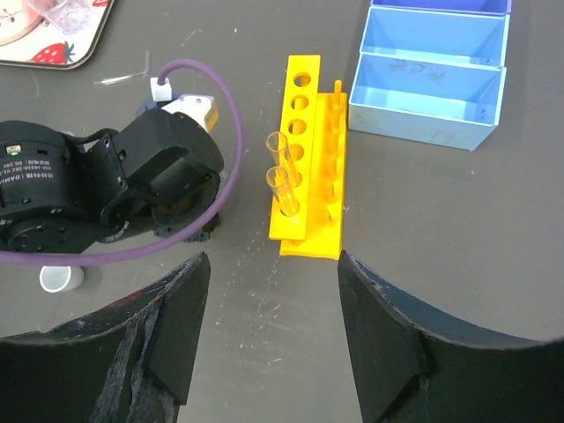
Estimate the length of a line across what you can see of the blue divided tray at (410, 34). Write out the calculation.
Real size ≈ 16.9 cm
Edges: (365, 31), (506, 40)
Apparent size = √((506 − 365)² + (40 − 31)²) = 141 px
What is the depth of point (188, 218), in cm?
33.4
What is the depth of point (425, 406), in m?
0.067
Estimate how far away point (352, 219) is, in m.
0.450
